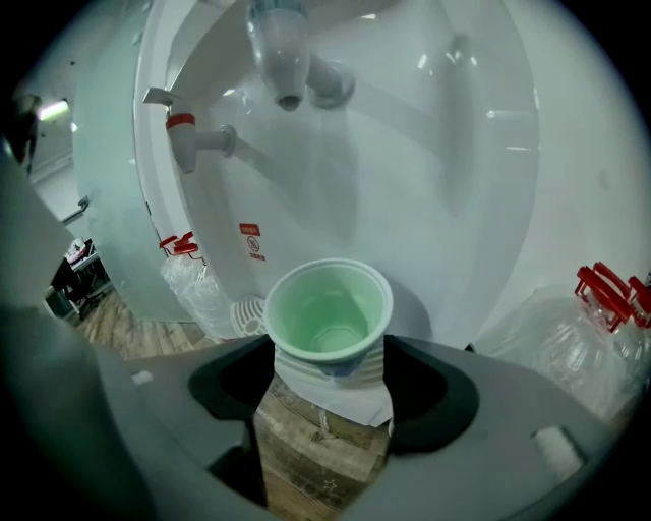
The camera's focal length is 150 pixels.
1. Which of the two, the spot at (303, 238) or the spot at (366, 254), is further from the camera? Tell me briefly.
The spot at (303, 238), I'd say.
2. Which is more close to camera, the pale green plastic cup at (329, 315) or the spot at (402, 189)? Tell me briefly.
Should be the spot at (402, 189).
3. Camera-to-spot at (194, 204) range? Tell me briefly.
Estimated at 15 centimeters.
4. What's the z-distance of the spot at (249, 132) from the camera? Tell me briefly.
10 centimeters or so.
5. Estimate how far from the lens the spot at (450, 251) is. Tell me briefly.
Close to 8 centimeters.
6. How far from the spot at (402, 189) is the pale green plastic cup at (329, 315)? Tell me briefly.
9 centimeters
